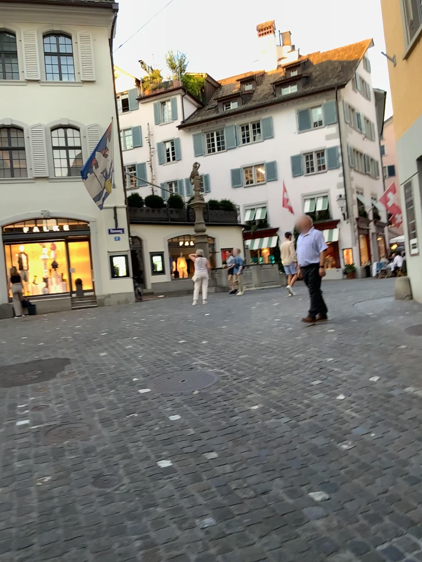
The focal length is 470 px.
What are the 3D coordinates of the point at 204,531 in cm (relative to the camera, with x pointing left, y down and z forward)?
(3, 123, 225)

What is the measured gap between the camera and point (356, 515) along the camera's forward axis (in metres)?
2.31

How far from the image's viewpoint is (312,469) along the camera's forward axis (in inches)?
109

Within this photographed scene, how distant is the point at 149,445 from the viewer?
3.19 m

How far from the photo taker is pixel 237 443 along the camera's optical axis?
125 inches

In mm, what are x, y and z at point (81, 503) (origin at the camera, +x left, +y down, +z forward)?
(694, 1231, 2531)

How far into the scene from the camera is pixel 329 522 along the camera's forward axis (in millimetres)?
2271

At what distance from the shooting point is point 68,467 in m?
2.94

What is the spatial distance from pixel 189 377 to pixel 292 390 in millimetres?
1143

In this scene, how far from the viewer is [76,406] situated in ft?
13.5

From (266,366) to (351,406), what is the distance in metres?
1.38

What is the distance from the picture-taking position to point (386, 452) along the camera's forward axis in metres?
2.92

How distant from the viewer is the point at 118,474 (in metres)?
2.82

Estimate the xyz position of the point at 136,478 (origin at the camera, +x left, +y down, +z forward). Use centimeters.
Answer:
(43, 120, 276)
